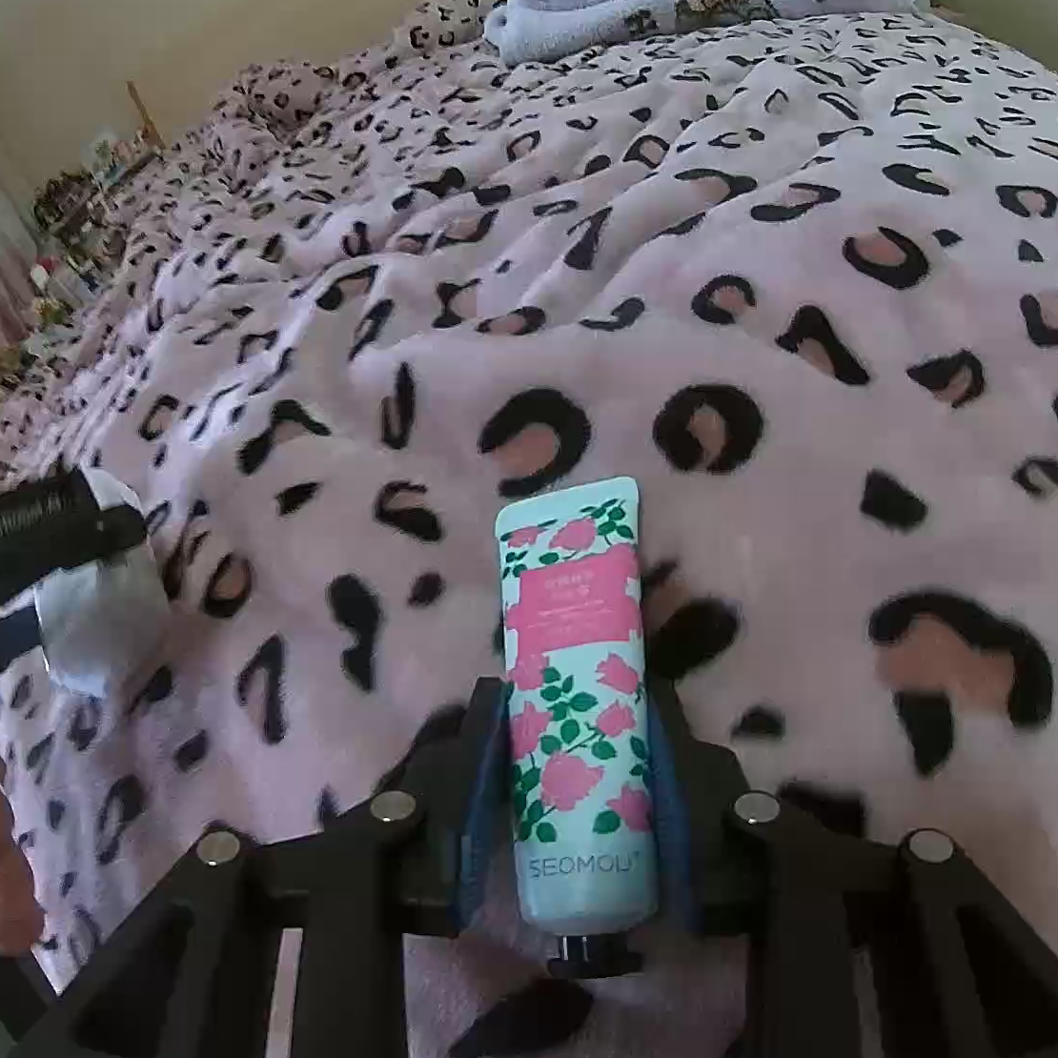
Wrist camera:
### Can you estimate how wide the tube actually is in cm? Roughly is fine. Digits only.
3

